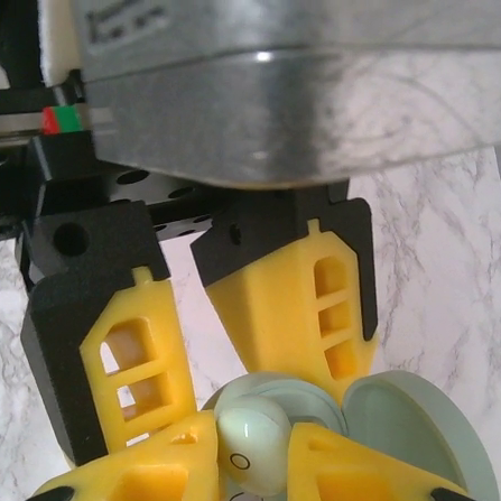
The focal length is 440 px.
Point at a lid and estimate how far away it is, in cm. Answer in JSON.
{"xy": [398, 415], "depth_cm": 9.7}
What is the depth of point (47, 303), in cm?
7.3
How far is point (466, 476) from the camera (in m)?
0.083
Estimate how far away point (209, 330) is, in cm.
43.4
